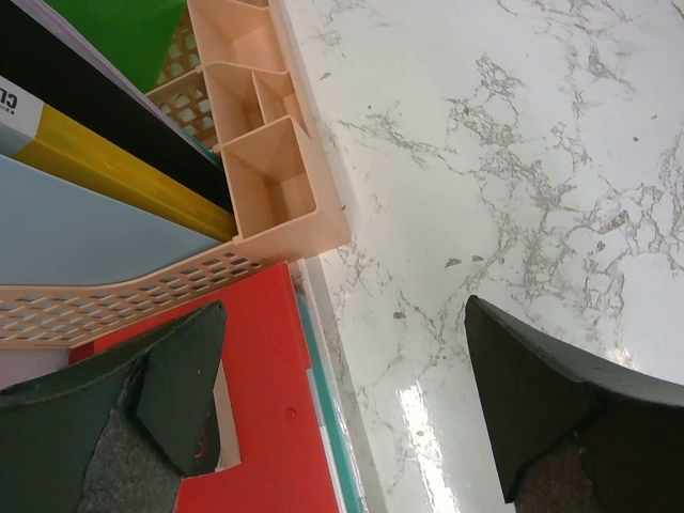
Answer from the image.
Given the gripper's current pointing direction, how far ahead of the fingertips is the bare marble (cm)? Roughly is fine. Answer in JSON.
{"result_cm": 22}
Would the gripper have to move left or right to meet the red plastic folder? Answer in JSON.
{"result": "left"}
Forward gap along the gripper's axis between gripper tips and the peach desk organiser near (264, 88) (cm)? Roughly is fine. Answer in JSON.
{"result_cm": 28}
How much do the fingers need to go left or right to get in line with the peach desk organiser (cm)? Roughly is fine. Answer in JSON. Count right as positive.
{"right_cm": -7}
